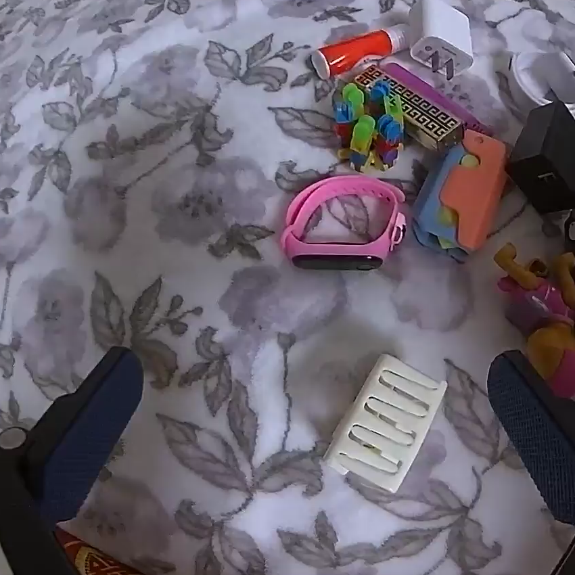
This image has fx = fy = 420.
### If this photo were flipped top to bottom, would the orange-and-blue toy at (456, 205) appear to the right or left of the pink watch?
Right

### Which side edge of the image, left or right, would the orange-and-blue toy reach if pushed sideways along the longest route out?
Left

